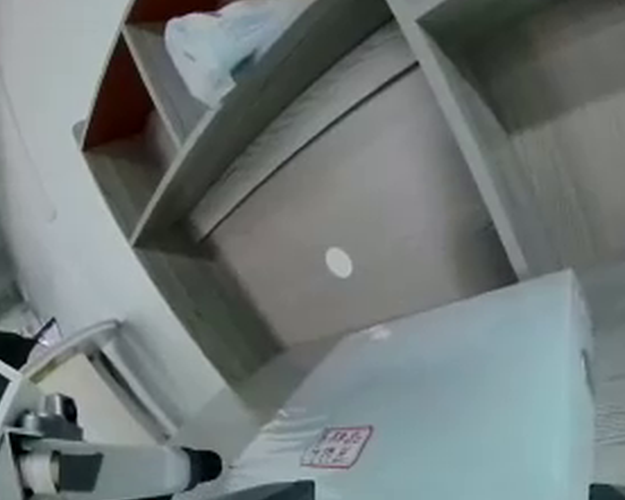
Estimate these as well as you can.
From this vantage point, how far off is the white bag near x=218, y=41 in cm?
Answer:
30.9 centimeters
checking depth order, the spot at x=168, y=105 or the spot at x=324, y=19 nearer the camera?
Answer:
The spot at x=324, y=19
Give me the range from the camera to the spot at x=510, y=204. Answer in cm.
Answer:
24.1 centimeters
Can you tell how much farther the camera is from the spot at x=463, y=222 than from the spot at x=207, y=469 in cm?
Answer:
20.3 centimeters
